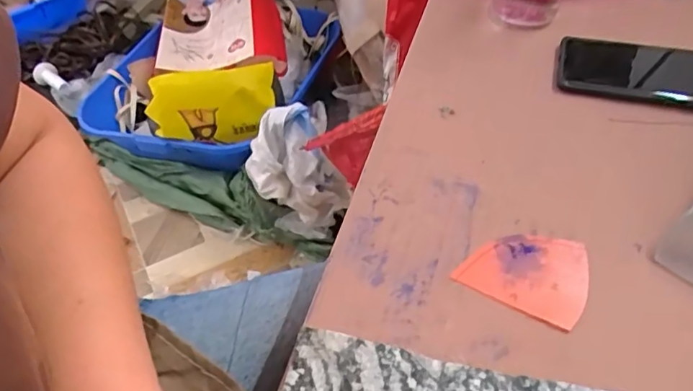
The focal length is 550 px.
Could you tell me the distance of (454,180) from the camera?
422 mm

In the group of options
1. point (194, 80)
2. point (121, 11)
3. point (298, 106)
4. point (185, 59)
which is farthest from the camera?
point (121, 11)

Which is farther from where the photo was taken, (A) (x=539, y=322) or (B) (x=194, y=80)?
(B) (x=194, y=80)

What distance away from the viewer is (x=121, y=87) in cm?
136.3

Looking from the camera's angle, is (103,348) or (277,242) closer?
(103,348)

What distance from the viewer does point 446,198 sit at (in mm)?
412

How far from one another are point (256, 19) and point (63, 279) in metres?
1.158

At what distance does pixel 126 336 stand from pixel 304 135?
2.417 feet

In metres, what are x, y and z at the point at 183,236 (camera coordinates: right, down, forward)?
(-0.380, 0.095, 1.275)

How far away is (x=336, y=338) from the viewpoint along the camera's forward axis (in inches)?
12.75

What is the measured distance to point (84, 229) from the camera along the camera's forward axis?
1.073 ft

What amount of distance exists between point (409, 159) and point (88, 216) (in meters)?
0.236

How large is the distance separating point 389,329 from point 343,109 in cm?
106.0

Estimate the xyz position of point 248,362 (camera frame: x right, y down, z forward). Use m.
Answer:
(-0.077, 0.132, 0.433)

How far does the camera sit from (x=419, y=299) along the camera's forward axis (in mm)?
359

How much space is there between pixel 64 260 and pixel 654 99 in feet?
1.515

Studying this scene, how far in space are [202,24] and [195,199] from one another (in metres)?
0.455

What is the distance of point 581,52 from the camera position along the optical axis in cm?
51.1

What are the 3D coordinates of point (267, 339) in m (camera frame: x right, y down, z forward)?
(-0.063, 0.115, 0.438)

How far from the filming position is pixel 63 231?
320 mm

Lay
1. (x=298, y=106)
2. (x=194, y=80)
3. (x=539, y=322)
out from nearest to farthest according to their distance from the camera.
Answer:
(x=539, y=322), (x=298, y=106), (x=194, y=80)

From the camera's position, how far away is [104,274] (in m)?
0.315

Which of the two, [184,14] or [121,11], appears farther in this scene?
[121,11]
